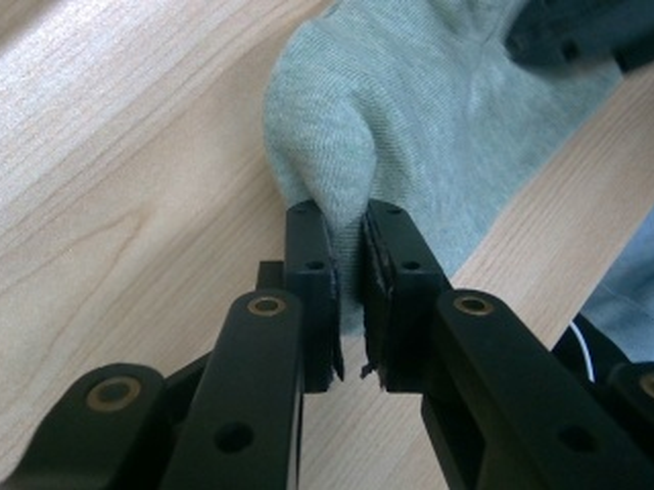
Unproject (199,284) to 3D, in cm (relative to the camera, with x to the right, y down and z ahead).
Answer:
(-3.4, 1.0, 11.5)

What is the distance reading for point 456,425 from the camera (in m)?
0.073

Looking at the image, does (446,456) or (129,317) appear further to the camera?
(129,317)

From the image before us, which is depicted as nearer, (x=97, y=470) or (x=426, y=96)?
(x=97, y=470)

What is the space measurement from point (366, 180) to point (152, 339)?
0.067 metres

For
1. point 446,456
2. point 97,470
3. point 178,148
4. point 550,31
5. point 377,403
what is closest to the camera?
point 97,470

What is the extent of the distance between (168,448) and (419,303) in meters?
0.046

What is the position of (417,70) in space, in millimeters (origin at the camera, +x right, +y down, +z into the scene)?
(23, -44, 113)

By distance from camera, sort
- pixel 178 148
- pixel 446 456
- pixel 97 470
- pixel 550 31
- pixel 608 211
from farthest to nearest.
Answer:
pixel 608 211 → pixel 178 148 → pixel 550 31 → pixel 446 456 → pixel 97 470

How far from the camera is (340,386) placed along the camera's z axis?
0.423 feet

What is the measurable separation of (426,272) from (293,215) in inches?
1.37

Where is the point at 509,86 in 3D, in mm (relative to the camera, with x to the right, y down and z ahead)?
(55, -48, 136)

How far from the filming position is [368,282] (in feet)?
0.307

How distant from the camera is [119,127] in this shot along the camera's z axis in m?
0.108

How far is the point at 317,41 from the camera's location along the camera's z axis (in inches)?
4.03

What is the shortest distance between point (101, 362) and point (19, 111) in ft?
0.207

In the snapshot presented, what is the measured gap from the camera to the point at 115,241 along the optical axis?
108 millimetres

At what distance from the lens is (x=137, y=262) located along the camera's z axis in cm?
11.0

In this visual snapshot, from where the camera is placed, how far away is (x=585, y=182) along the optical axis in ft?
0.520

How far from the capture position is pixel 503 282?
0.484 ft

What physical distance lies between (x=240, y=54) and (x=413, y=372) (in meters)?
0.092

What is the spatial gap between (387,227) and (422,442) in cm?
8.1

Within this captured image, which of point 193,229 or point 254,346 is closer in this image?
point 254,346
